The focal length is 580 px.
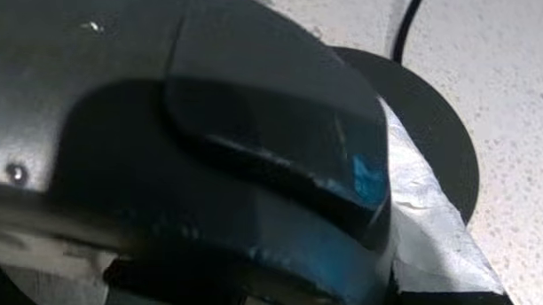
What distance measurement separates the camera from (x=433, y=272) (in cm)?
8.6

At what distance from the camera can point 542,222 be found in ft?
1.076

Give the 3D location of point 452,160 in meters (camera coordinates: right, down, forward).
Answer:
(0.097, 0.004, 0.319)

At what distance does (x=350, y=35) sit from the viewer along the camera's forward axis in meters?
0.377

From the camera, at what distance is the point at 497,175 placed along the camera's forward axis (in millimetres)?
339

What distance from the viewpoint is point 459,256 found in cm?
8.9

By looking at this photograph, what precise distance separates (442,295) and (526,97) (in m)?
0.329

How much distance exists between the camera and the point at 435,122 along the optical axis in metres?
0.330

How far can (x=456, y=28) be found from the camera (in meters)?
0.399

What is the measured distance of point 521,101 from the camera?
0.373 meters

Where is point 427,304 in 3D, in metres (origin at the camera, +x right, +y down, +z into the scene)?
(0.021, 0.021, 0.081)

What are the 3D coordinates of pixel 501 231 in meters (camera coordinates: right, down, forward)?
(0.123, 0.042, 0.319)

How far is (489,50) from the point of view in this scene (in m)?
0.393
